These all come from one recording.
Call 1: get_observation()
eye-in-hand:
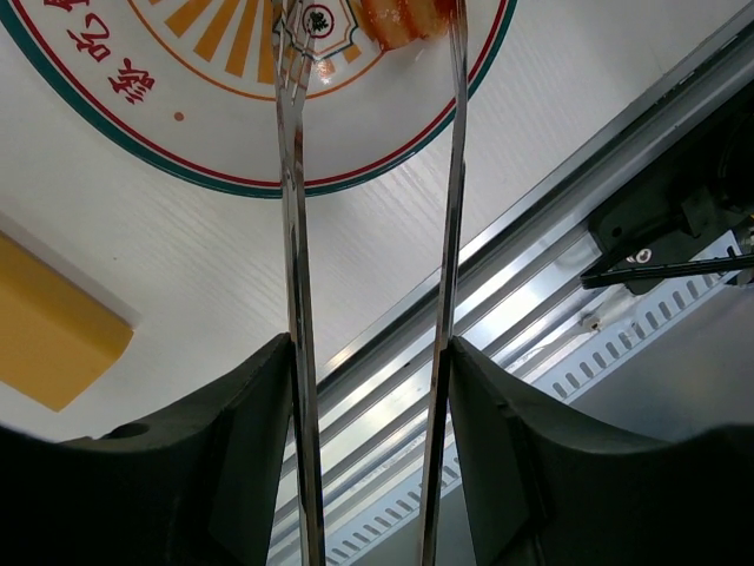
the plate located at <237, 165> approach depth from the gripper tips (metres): 0.090
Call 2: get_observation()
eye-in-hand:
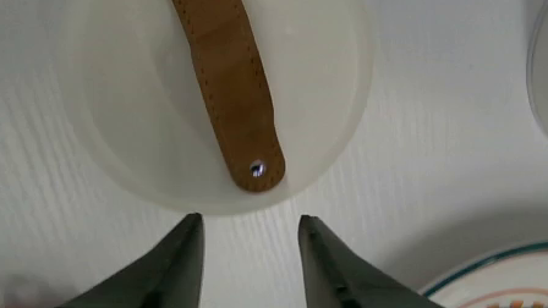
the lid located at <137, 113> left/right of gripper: left
